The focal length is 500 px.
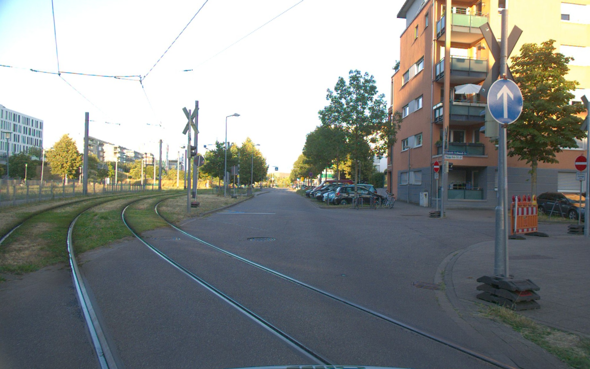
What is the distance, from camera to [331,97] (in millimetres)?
34422

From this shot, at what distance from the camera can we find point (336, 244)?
41.6 ft

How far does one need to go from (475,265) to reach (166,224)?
1037 cm

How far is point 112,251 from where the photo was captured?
10340 millimetres

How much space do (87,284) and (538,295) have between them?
6.36 metres

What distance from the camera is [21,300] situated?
620 cm

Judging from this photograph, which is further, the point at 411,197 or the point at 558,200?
the point at 411,197

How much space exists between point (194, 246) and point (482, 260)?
648 cm

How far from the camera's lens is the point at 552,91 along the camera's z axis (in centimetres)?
2743

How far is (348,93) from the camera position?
34144 millimetres

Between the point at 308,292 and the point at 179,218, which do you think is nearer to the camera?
the point at 308,292

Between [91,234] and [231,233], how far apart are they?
12.7ft

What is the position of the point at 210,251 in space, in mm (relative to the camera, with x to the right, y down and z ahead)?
(-1961, 1455, 10878)

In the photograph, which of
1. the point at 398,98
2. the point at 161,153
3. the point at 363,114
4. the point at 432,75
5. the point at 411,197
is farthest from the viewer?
the point at 161,153

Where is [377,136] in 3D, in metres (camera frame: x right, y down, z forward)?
(5.24, -2.91, 33.56)

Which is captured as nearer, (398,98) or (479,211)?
(479,211)

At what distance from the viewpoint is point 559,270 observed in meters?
9.31

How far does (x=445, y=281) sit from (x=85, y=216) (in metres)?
14.7

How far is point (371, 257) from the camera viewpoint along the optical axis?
10772 millimetres

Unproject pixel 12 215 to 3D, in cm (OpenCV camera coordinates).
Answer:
(-1047, 117, 1806)

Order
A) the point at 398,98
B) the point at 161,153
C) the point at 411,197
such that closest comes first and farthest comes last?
the point at 411,197 → the point at 398,98 → the point at 161,153

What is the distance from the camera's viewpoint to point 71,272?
8.15 metres

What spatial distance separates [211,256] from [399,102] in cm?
3852
